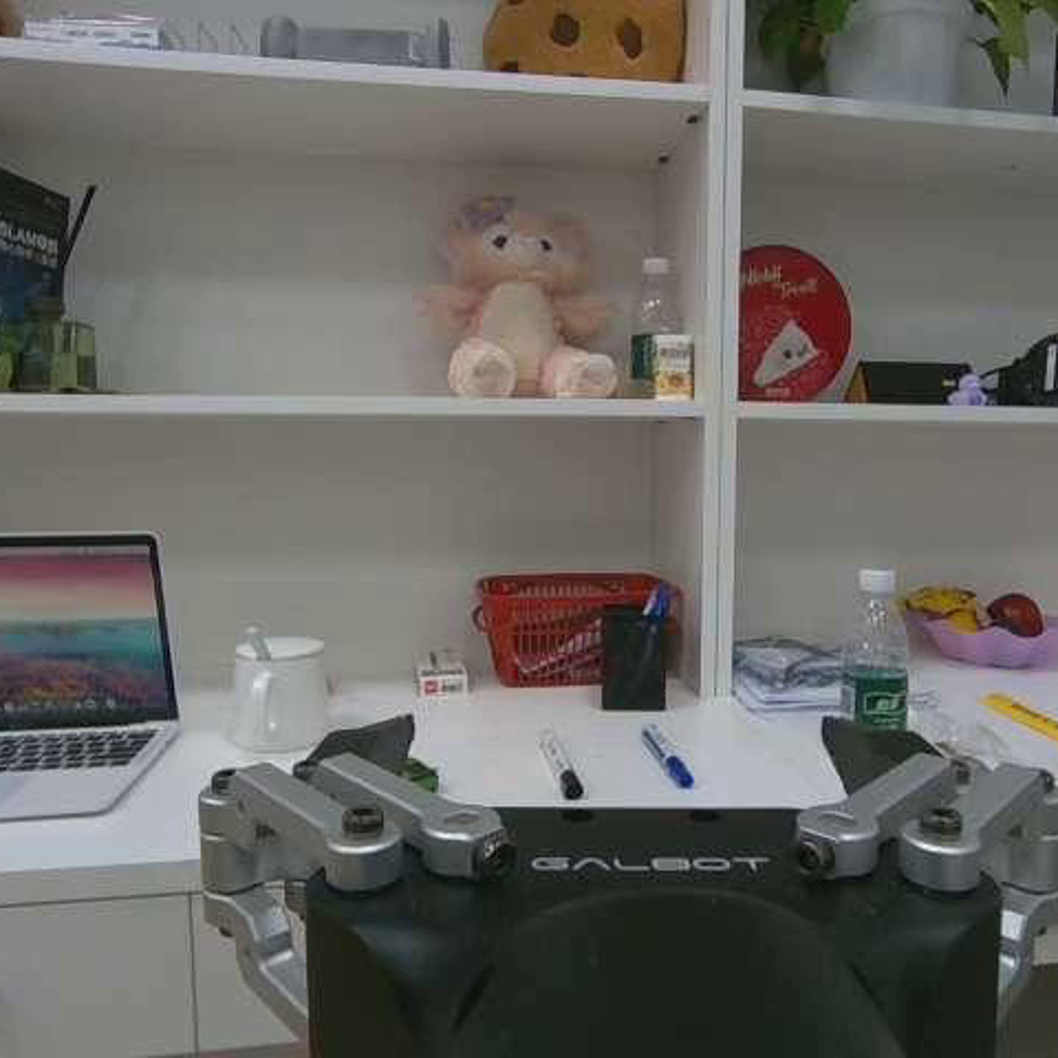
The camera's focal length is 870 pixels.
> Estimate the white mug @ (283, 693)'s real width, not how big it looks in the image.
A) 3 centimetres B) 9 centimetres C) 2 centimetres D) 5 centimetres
B
